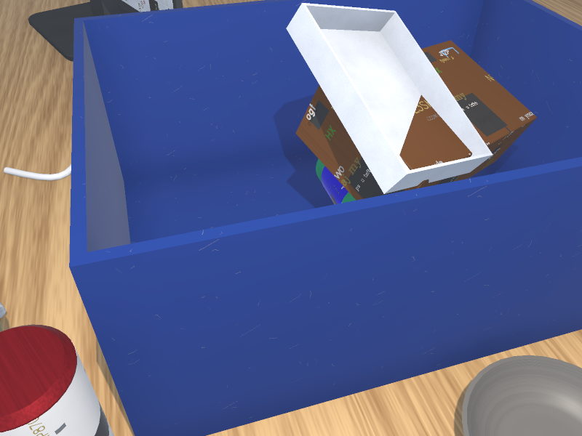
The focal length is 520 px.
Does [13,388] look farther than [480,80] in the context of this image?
No

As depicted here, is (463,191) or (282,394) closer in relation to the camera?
(463,191)

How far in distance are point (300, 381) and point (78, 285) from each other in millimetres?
162

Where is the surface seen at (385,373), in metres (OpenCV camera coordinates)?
(0.065, 0.106, 0.358)

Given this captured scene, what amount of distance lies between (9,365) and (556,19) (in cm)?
47.4

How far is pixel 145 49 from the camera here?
0.462 metres

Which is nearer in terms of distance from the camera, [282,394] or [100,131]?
[282,394]

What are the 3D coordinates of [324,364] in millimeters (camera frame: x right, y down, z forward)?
(21, 92, 327)

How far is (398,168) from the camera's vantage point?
31.5cm

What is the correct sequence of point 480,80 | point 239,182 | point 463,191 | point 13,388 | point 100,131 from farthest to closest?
point 239,182
point 480,80
point 100,131
point 463,191
point 13,388

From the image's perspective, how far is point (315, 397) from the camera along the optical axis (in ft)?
1.149

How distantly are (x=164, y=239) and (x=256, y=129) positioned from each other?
33.3 cm

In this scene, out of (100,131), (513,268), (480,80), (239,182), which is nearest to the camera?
(513,268)

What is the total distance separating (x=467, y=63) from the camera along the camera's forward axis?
46.1cm

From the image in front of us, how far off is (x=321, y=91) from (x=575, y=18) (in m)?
0.764

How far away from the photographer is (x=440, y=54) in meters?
0.455

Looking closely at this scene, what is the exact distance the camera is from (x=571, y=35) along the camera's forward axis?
0.434 meters

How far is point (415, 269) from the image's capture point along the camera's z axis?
0.960 ft

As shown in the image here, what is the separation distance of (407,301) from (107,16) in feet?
1.114

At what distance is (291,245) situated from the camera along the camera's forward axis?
0.251 m

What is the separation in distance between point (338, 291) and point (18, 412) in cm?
15.9

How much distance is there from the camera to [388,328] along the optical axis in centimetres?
32.3

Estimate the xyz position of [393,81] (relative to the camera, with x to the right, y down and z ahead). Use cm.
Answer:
(7.7, -10.4, 39.5)
